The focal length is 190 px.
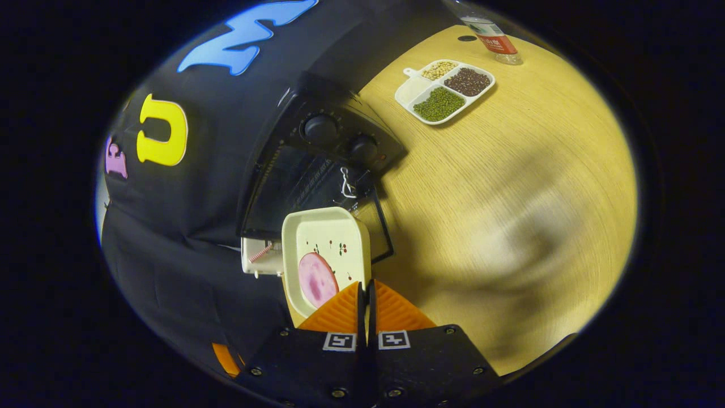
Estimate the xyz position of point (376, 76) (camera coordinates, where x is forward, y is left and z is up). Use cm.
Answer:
(34.9, -3.2, 38.6)

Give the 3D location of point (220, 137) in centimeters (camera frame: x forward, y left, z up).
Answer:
(43.6, 50.3, 27.9)

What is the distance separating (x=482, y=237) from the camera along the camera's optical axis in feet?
0.531

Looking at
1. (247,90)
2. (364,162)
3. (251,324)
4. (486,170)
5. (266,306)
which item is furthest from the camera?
(266,306)

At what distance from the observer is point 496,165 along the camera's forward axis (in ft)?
0.517

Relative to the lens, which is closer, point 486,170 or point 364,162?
point 486,170

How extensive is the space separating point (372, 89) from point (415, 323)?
482mm

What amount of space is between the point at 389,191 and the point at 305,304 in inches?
8.98

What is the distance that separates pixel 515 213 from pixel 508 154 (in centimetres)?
7.5

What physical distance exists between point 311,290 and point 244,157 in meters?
0.592

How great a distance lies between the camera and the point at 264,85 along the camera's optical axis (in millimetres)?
385

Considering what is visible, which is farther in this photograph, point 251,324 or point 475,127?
point 251,324

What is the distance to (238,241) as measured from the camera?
0.742m

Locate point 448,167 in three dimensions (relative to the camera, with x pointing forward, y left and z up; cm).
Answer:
(20.6, -10.7, 5.8)

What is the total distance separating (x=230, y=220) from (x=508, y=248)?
0.916m

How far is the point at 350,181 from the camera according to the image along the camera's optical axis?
0.858 ft

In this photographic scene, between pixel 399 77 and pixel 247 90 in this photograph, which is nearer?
pixel 399 77

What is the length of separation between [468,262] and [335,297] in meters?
0.147

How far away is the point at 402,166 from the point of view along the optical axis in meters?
0.263

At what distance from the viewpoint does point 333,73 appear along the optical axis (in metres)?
0.312

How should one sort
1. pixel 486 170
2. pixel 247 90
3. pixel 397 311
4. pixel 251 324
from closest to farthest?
1. pixel 397 311
2. pixel 486 170
3. pixel 247 90
4. pixel 251 324

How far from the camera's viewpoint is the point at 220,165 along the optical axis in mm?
500

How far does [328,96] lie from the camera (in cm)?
17.0
